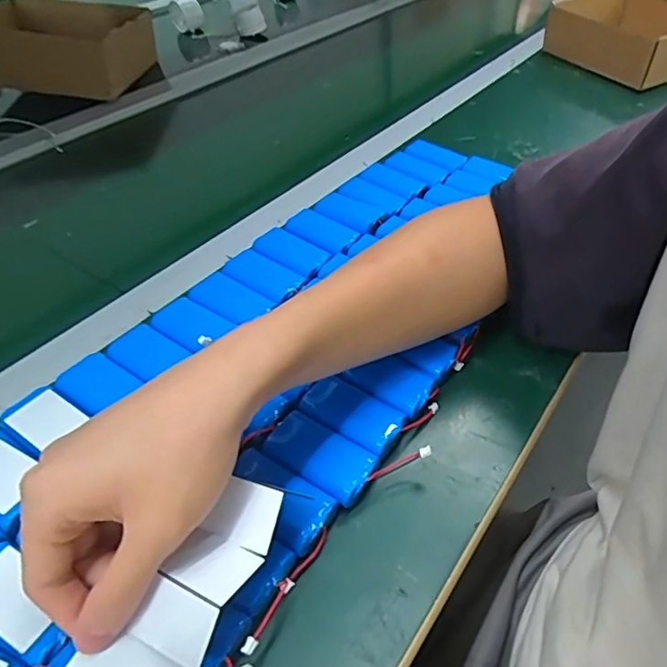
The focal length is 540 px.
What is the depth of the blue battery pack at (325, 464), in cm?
33.9
